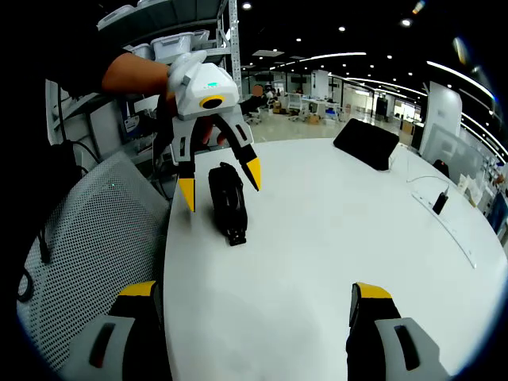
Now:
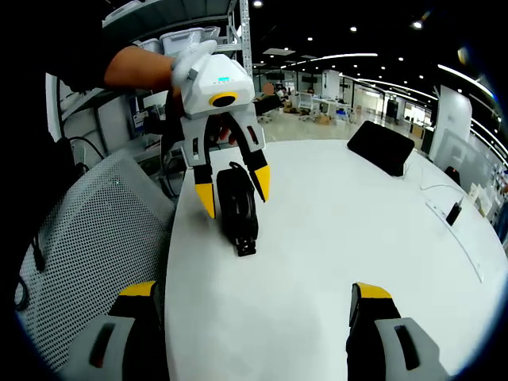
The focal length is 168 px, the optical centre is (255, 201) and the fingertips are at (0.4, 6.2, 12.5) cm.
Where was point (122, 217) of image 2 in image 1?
[121, 216]
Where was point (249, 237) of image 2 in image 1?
[240, 228]
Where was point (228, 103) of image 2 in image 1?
[216, 105]
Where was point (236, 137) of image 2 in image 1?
[225, 136]
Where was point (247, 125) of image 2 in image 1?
[235, 124]
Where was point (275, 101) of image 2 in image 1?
[260, 101]
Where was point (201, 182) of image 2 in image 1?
[186, 177]
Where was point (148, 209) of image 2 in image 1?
[145, 207]
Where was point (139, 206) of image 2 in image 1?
[136, 205]
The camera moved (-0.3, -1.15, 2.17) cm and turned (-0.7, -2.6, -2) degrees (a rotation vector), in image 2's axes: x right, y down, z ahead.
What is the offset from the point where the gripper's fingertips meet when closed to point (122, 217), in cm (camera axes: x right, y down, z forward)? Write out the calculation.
Same point in image 1: (121, 216)
Lens distortion: significant, but it mostly cancels in the depth
Corrected for the turn = (121, 216) rotated by (0.7, 2.6, 2) degrees = (133, 209)
Parallax in x = 133 - 122 = 11 px
Pixels from centre = 133 - 255 = -122 px
Depth = (focal length * move right - pixels from centre * move ahead) / parallax = (168 * (-0.3) - (-122) * 2.17) / 11 = (-50.4 - (-264.74)) / 11 = 214.34 / 11 = 19.5 cm
Right of the camera: about -20.1 cm
Down from the camera: about 2.3 cm
Offset = (right, down, depth) - fingertips = (-20.1, 2.3, 19.5) - (0.4, 6.2, 12.5) = (-20.5, -3.9, 7.0) cm
Is that point where the fingertips would close? no
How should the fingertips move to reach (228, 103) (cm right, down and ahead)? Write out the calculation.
Same point in image 1: (216, 105)
Lens distortion: too large to triangulate
Estimated depth: about 14.7 cm
Right of the camera: about -2.7 cm
Down from the camera: about -9.9 cm
Offset = (right, down, depth) - fingertips = (-2.7, -9.9, 14.7) - (0.4, 6.2, 12.5) = (-3.1, -16.1, 2.2) cm
Is that point where the fingertips would close? no
